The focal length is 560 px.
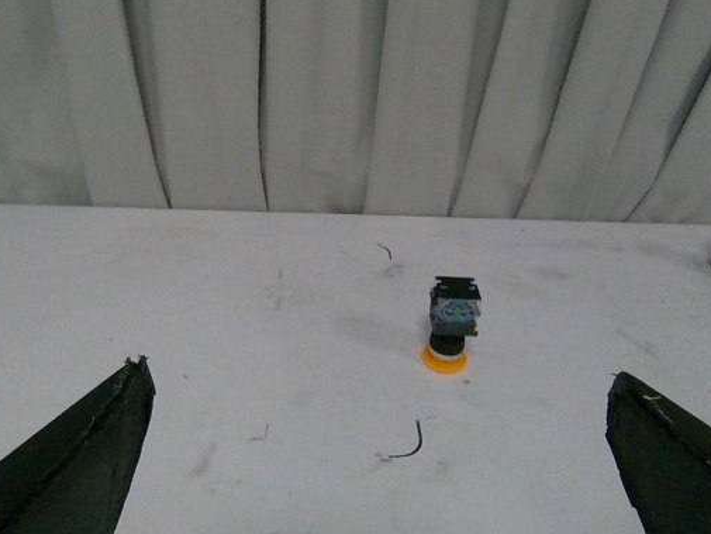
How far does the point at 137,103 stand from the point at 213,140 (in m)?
0.090

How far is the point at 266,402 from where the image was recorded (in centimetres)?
43.6

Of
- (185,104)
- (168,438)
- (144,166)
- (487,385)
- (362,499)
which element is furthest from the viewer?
(144,166)

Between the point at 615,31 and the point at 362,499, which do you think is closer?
the point at 362,499

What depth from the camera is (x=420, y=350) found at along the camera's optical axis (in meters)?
0.501

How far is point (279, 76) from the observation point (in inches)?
22.98

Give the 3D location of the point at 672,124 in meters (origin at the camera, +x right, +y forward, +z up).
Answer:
(0.352, 0.638, 0.159)

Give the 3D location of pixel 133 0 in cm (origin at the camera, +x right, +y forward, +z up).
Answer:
(-22.4, 54.2, 26.8)

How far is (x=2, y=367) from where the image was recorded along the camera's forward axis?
448 millimetres

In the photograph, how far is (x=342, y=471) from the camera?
0.388 meters

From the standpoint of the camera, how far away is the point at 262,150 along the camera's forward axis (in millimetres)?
648

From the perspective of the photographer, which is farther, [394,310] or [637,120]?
[637,120]

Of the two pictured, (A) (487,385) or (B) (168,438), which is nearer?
(B) (168,438)

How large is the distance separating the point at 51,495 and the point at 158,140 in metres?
0.620

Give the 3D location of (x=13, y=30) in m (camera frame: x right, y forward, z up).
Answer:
(-0.355, 0.550, 0.245)

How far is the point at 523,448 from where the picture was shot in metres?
0.417

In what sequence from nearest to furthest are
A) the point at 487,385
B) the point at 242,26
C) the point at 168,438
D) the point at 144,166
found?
the point at 168,438 → the point at 487,385 → the point at 242,26 → the point at 144,166

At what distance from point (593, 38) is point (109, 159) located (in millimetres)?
539

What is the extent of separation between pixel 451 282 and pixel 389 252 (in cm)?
18.6

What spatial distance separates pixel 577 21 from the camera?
57.2cm

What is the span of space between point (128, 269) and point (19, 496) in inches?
21.63

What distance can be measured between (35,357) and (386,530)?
1.052 feet

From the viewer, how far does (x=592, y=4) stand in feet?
1.795
